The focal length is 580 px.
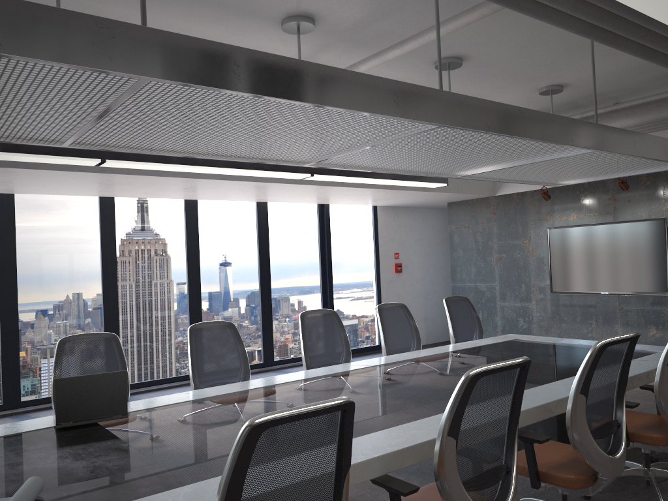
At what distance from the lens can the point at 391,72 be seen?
5.44 metres

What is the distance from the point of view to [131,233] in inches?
301

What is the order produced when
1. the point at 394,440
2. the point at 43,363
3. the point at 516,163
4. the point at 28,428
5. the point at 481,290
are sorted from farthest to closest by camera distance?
the point at 481,290
the point at 43,363
the point at 516,163
the point at 28,428
the point at 394,440

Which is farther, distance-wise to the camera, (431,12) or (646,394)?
(646,394)

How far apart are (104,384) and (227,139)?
153 centimetres

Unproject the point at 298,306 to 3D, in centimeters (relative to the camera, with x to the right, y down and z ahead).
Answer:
(-56, 89, 918)

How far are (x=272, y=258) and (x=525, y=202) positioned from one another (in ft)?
13.0

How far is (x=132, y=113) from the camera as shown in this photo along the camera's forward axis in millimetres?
2705

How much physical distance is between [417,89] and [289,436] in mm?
1970

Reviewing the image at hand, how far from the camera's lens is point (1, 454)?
107 inches

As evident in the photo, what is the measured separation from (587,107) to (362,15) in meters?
4.12

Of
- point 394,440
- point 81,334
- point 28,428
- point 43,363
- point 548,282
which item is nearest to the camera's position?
point 394,440

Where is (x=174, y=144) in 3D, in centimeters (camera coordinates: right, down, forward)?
(-94, -62, 340)

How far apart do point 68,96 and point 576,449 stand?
2854mm

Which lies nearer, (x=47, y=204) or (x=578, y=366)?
(x=578, y=366)

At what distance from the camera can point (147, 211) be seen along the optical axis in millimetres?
7782

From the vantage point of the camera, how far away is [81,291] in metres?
7.24

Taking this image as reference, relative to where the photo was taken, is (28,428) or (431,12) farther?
(431,12)

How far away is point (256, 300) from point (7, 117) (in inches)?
245

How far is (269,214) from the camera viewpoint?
893cm

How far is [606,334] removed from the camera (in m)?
7.81

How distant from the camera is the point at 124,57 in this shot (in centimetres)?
210

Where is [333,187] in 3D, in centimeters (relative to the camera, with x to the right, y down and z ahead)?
(0, -80, 734)
